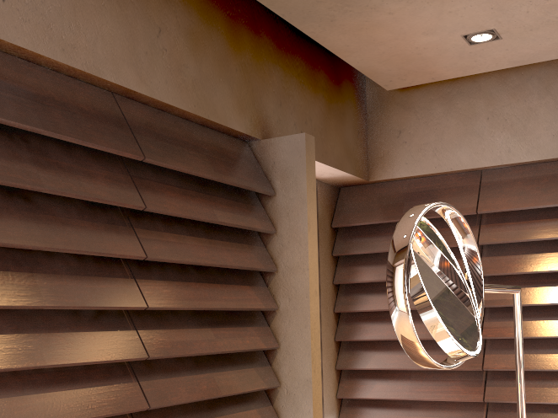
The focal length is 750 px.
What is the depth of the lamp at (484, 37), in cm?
380.2
